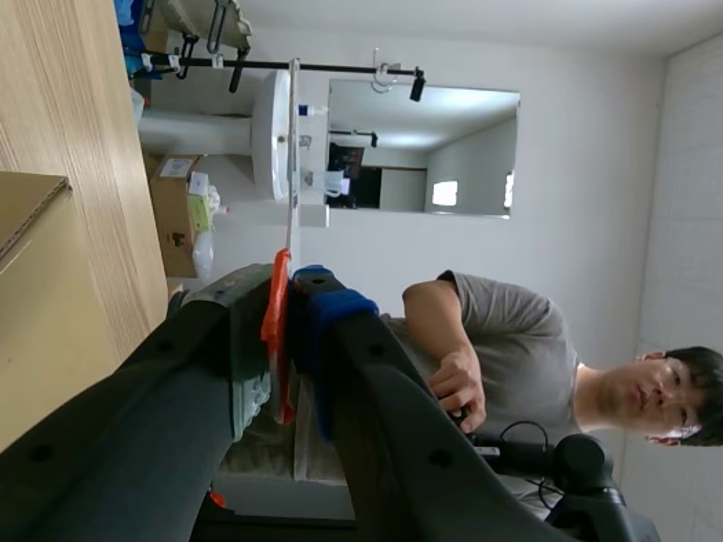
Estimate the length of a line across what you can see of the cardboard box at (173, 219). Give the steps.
Real size ≈ 47.2 cm
Endpoints: (173, 156), (173, 276)
Apparent size = 276 − 156 = 120 px
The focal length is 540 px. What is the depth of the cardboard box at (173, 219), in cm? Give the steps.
Distance = focal length × real size ÷ apparent size = 540 × 47.2 ÷ 120 = 212.4 cm
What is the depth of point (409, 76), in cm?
167.3
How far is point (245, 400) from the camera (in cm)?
11.0
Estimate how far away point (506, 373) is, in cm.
102.6
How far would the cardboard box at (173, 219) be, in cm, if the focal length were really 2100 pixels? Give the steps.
Distance = focal length × real size ÷ apparent size = 2100 × 47.2 ÷ 120 = 826.0 cm
